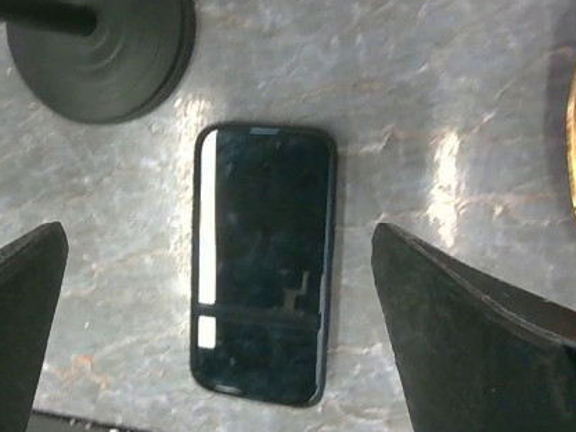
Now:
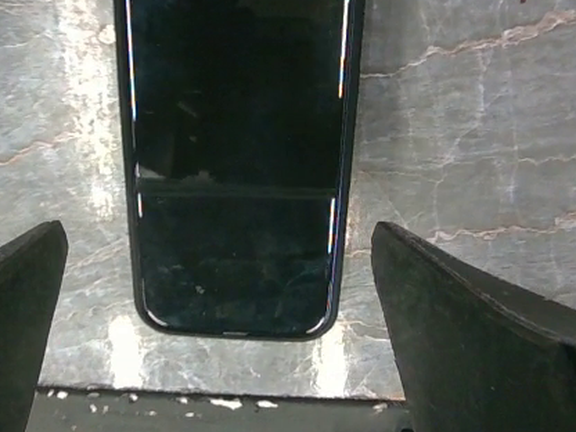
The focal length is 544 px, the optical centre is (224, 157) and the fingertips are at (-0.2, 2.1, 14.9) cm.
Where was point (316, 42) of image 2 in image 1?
[307, 206]
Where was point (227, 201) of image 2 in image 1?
[253, 302]
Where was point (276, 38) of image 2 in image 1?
[284, 202]
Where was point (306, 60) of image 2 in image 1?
[302, 216]
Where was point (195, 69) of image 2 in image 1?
[237, 217]
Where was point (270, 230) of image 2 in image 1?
[279, 323]
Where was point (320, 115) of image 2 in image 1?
[309, 252]
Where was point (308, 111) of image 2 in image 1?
[301, 247]
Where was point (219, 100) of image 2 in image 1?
[250, 235]
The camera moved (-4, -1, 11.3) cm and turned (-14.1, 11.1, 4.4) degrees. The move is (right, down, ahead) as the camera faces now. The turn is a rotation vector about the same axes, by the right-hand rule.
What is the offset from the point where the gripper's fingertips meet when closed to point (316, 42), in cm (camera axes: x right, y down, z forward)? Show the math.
Same point in image 1: (307, 206)
Lens distortion: small
With the camera's turn undone = (307, 206) rotated by (14.1, -11.1, -4.4) degrees = (199, 69)
Shift in x = 199 - 316 = -117 px
Pixels from centre = 199 - 224 = -25 px
Depth = (focal length * move right - pixels from centre * move ahead) / shift = (544 * (-4) - (-25) * 11.3) / (-117) = (-2176 - (-282.5)) / (-117) = -1893.5 / (-117) = 16.2 cm
Right of the camera = (x - centre x) * depth / focal length = (316 - 224) * 16.2 / 544 = 2.7 cm
Down from the camera = (y - centre y) * depth / focal length = (42 - 157) * 16.2 / 544 = -3.4 cm
From the fingertips = (right, down, depth) - fingertips = (2.7, -3.4, 16.2) - (-0.2, 2.1, 14.9) = (2.9, -5.5, 1.3) cm
Between the fingers? no
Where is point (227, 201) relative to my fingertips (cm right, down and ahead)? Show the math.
Same point in image 1: (253, 302)
Lens distortion: small
With the camera's turn undone = (253, 302) rotated by (14.1, -11.1, -4.4) degrees = (153, 167)
Shift in x = 153 - 227 = -74 px
Pixels from centre = 153 - 224 = -71 px
Depth = (focal length * move right - pixels from centre * move ahead) / shift = (544 * (-4) - (-71) * 11.3) / (-74) = (-2176 - (-802.3)) / (-74) = -1373.7 / (-74) = 18.6 cm
Right of the camera = (x - centre x) * depth / focal length = (227 - 224) * 18.6 / 544 = 0.1 cm
Down from the camera = (y - centre y) * depth / focal length = (201 - 157) * 18.6 / 544 = 1.5 cm
From the fingertips = (right, down, depth) - fingertips = (0.1, 1.5, 18.6) - (-0.2, 2.1, 14.9) = (0.3, -0.6, 3.7) cm
Between the fingers? no
